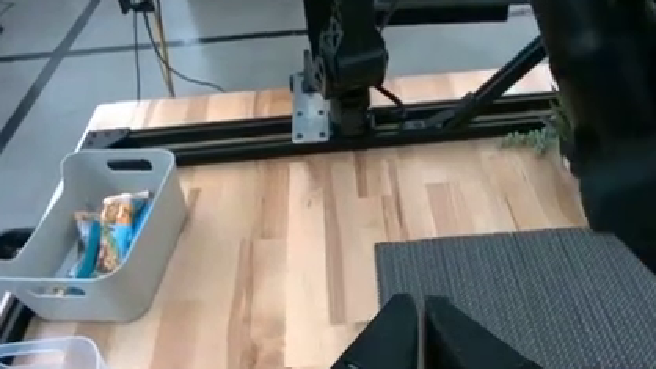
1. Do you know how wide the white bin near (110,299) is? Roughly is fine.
22 centimeters
